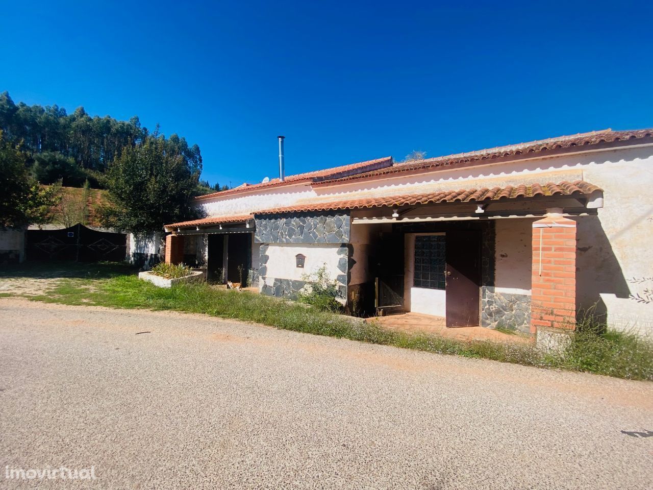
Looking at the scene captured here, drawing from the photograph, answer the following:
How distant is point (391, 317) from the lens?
817 cm

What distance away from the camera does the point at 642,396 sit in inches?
131

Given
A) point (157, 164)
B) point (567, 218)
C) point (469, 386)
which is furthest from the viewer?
point (157, 164)

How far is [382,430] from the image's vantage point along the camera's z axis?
8.69 feet

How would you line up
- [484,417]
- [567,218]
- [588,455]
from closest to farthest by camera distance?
[588,455] → [484,417] → [567,218]

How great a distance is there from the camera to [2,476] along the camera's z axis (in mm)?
2051

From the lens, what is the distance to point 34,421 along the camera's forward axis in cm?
269

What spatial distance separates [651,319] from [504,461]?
554cm

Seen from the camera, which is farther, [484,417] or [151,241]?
[151,241]

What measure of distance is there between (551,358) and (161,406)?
15.8 ft

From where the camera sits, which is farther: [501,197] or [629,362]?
[501,197]

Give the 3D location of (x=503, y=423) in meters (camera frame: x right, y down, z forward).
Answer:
(1.60, 1.62, 2.77)

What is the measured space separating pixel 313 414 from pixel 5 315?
7.63 meters

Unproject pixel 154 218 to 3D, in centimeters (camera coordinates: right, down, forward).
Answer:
(-844, -129, 1508)

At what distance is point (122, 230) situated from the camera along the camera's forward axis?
16.3 meters

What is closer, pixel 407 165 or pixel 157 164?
pixel 407 165

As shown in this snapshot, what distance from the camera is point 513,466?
2213 millimetres

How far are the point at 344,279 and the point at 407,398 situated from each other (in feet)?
15.8

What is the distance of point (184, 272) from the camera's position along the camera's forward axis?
11.5 m

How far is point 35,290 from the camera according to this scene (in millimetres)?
9516

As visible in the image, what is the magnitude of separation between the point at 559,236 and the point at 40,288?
1391 centimetres

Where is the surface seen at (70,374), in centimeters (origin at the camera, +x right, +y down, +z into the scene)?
(-309, 156, 370)

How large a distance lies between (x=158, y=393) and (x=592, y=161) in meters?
8.54
